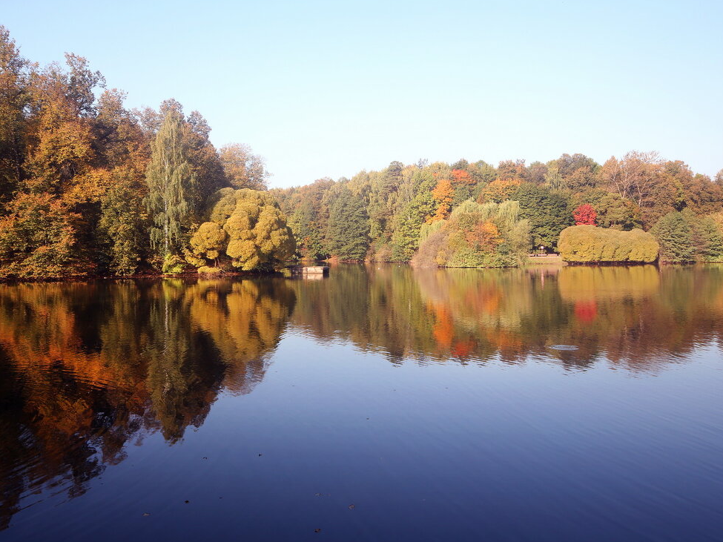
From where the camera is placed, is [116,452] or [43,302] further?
[43,302]

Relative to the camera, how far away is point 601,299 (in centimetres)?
2843

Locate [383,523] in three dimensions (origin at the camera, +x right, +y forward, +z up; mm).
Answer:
(260, 6113, -3023)

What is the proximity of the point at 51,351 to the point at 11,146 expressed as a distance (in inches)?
1345

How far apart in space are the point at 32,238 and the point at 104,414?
116 ft

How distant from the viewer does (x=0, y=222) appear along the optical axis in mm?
36966

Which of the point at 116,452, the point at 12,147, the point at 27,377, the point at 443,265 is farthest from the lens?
the point at 443,265

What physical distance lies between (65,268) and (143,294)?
1344 centimetres

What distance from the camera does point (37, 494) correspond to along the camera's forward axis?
6.53 m

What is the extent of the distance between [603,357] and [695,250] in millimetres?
65650

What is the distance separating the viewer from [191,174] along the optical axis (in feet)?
153

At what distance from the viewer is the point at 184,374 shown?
12538 millimetres

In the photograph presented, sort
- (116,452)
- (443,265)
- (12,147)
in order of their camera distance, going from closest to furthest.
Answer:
(116,452) < (12,147) < (443,265)

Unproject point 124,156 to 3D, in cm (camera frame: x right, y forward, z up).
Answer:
(-2367, 4980, 1145)

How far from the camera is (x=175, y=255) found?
4563cm

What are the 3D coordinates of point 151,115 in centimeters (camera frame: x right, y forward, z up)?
(-2629, 6271, 1948)

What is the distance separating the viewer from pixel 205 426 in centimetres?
925

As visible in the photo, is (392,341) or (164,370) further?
(392,341)

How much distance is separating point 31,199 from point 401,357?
3604cm

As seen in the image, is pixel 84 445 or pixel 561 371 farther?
pixel 561 371

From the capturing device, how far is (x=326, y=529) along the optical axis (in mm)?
5982

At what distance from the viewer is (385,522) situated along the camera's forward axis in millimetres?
6145

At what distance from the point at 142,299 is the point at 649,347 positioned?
945 inches
